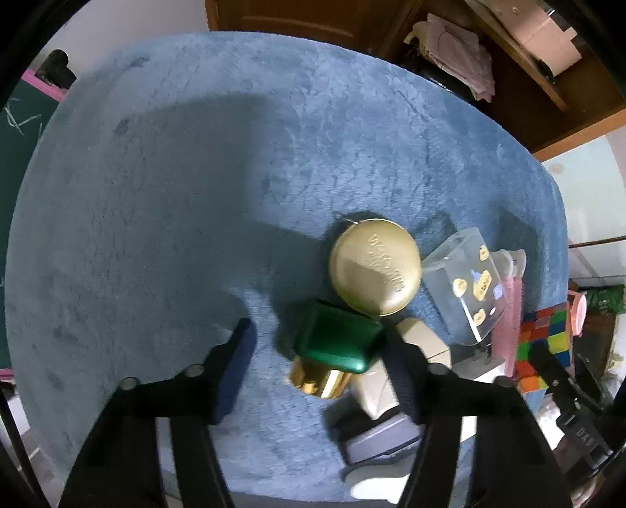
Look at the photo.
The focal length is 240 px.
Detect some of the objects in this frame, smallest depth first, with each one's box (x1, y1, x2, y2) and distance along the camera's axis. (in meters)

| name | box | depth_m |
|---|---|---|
| beige box | [352, 318, 451, 420] | 0.111 |
| clear plastic box | [422, 227, 506, 345] | 0.119 |
| round gold tin | [329, 218, 421, 317] | 0.124 |

